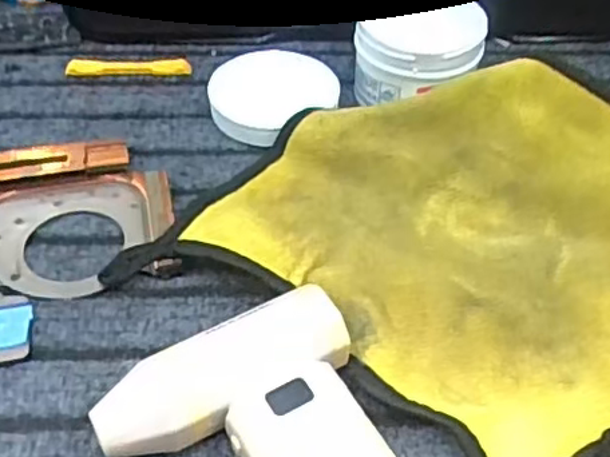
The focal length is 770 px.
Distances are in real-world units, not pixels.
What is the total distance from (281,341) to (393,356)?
0.173 feet

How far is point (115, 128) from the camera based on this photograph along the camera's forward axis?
46.1cm

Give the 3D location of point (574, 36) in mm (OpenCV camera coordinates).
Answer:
(190, -136, 543)

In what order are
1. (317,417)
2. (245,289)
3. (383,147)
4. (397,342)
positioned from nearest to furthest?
(317,417), (397,342), (245,289), (383,147)

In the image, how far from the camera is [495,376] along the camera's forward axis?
337mm

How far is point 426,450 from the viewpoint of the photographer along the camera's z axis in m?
0.314

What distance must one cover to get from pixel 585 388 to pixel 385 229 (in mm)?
124

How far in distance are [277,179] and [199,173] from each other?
0.047 m

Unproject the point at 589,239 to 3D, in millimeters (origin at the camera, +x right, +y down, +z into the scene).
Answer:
(145, 6, 392)

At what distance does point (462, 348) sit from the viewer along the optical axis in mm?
342

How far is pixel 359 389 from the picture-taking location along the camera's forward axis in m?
0.326

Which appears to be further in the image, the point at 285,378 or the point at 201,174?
the point at 201,174

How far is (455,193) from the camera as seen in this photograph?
0.411 m

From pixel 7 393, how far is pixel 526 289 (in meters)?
0.239

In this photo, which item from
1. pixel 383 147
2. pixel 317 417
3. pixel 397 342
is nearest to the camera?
pixel 317 417

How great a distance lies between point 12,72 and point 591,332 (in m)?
0.384

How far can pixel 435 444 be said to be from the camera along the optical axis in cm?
31.7

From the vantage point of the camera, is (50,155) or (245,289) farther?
(50,155)

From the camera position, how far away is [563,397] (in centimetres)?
32.7

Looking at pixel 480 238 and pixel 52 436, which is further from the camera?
pixel 480 238

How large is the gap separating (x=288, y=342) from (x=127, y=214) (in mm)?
139

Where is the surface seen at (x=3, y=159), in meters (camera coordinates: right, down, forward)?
(-0.164, -0.037, 0.417)

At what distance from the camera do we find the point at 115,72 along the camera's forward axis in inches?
19.63
